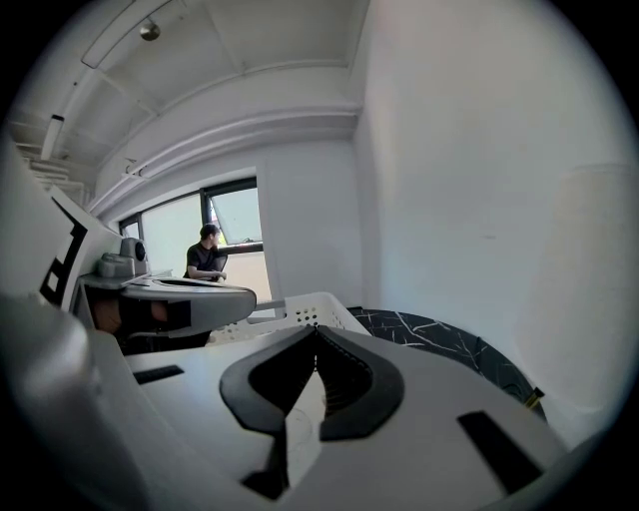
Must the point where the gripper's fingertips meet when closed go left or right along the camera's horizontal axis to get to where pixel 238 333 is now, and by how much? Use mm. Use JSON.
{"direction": "left", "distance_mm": 151}

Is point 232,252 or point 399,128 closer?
point 399,128

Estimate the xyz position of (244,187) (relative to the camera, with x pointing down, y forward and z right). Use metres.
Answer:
(-0.823, 1.647, -0.938)

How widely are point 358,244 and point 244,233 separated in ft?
4.668

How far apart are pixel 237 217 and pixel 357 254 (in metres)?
1.561

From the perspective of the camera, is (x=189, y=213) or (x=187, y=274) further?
(x=189, y=213)

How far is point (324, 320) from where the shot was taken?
0.961ft

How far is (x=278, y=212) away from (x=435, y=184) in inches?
54.12

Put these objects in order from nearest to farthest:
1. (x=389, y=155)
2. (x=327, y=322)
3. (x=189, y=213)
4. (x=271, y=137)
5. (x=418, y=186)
(x=327, y=322), (x=418, y=186), (x=389, y=155), (x=271, y=137), (x=189, y=213)

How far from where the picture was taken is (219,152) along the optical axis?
1256 millimetres

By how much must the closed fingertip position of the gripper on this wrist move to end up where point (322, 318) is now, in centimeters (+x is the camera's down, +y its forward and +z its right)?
(7.9, 18.6, 1.2)

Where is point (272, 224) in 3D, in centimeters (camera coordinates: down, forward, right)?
(-31.6, 152.4, -50.9)

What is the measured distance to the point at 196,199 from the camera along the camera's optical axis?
5.494ft

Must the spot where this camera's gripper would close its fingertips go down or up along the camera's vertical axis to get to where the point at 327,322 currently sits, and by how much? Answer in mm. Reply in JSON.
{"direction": "down", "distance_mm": 88}

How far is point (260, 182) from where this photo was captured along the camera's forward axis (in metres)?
1.425

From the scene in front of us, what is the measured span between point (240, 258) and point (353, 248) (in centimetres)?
142.1

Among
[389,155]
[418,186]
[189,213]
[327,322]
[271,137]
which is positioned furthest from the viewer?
[189,213]

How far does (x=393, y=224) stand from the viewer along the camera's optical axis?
2.685 ft

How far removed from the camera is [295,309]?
28.3 cm

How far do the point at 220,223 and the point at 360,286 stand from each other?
6.500ft

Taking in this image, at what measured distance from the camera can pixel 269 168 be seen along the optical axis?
1.399 meters

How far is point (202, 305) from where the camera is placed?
0.270 ft

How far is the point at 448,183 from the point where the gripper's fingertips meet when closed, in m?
0.587

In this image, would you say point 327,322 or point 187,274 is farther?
point 187,274

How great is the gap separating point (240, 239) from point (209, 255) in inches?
17.96

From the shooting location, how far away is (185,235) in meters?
1.767

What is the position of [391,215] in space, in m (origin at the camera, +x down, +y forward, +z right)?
(-0.231, 0.827, 0.420)
